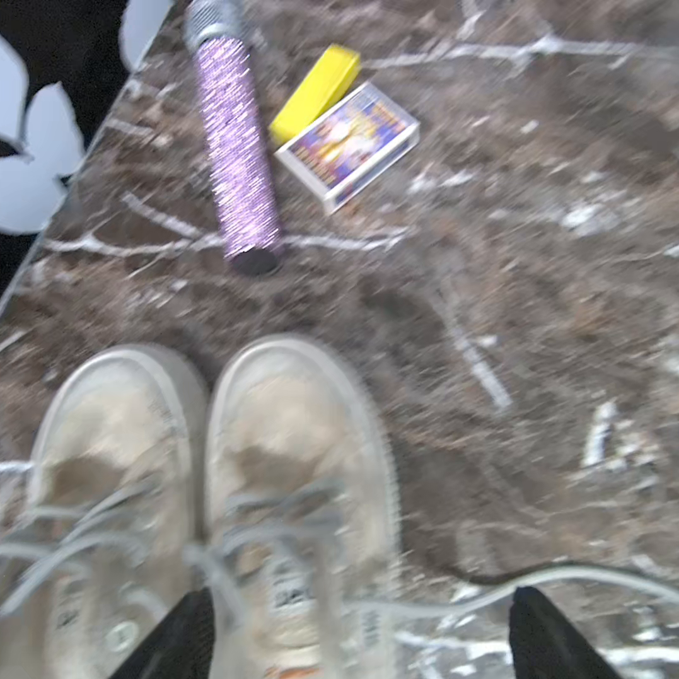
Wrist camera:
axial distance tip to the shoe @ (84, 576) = 0.05 metres.
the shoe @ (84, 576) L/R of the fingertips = Left.
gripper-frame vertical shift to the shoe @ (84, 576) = Down: 0.06 metres.
